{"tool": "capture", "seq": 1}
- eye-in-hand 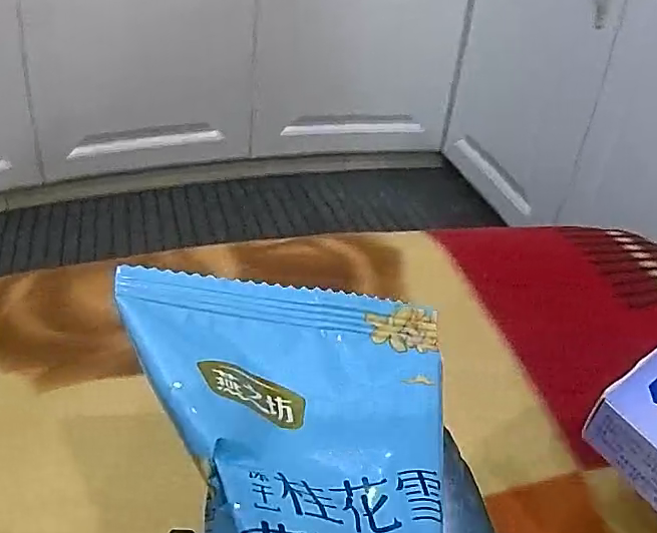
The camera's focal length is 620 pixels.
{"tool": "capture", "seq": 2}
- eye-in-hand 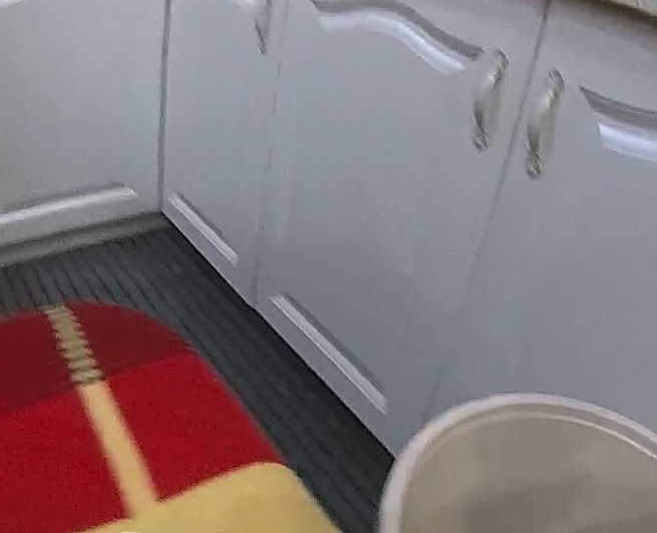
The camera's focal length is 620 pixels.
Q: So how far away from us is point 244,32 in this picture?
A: 1.0 meters
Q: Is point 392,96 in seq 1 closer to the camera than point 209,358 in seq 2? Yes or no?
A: No
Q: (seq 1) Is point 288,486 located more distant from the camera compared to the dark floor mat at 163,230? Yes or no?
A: No
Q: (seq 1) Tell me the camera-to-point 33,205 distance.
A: 1.2 meters
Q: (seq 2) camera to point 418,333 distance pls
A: 0.8 meters
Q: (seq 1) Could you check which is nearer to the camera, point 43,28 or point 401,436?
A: Point 401,436
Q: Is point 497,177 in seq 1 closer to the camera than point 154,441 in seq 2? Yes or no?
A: No
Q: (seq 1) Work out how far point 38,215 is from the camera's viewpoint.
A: 1.2 meters
